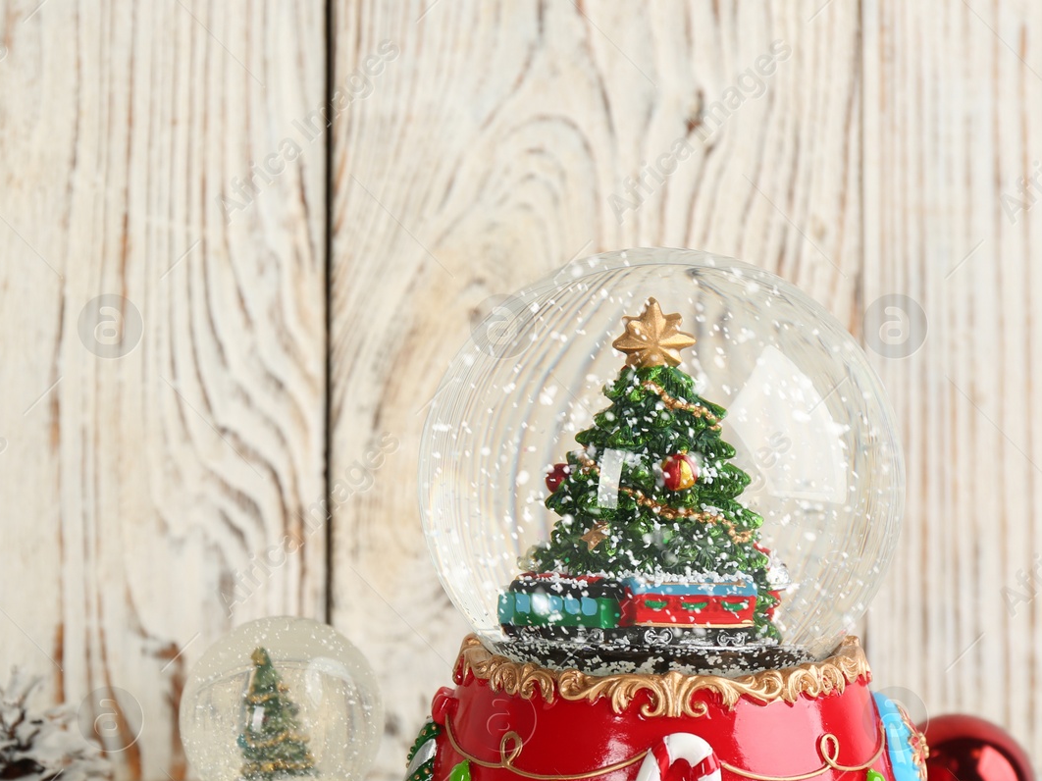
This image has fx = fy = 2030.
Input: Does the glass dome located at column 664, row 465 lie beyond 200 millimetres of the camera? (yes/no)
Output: yes
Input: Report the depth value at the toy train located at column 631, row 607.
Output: about 413 millimetres
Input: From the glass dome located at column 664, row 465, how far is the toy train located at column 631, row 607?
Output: about 30 millimetres
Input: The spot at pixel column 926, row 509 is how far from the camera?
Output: about 584 millimetres
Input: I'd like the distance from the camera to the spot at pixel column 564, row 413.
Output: about 435 millimetres
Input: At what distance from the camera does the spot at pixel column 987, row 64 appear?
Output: about 578 millimetres
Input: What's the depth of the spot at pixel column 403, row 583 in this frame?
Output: about 575 millimetres
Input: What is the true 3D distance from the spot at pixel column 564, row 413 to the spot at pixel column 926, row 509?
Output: about 194 millimetres
